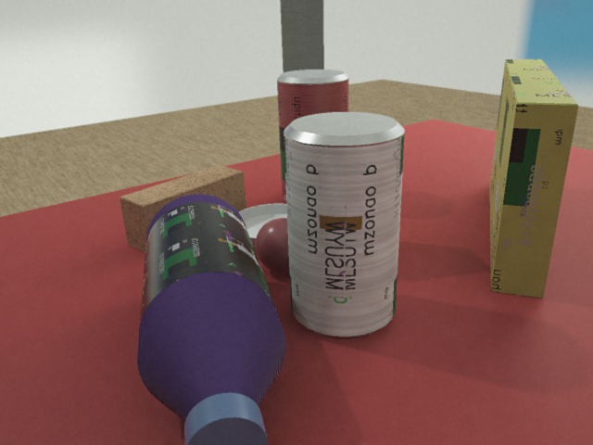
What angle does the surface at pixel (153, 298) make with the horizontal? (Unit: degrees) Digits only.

46

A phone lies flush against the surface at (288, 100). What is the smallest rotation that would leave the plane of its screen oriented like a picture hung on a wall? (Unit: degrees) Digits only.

0

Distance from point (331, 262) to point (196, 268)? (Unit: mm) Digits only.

75

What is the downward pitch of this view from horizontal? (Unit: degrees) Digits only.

23

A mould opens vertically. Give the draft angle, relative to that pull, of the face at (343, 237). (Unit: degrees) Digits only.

0

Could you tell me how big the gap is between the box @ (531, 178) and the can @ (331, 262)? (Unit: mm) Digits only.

70

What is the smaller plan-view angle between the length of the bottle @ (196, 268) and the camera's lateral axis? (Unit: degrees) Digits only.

77

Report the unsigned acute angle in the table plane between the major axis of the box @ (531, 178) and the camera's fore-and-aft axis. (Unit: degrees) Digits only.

19

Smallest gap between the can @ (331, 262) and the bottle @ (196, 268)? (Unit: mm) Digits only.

17

